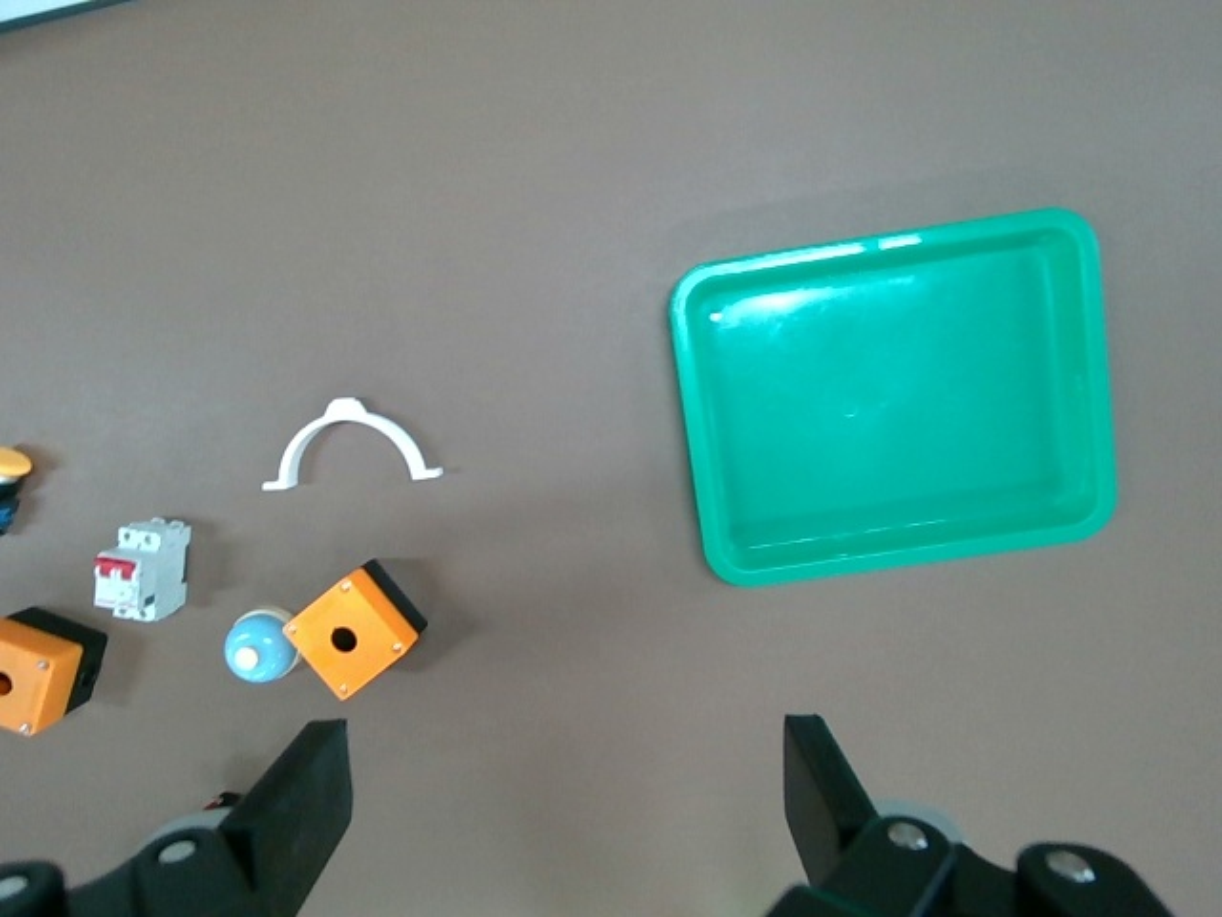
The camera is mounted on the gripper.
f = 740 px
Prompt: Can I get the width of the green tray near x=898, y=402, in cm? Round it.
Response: 33

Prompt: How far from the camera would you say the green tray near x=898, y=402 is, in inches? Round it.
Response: 24

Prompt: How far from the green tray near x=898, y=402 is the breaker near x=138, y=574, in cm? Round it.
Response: 63

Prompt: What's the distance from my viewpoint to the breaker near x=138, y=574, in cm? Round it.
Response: 59

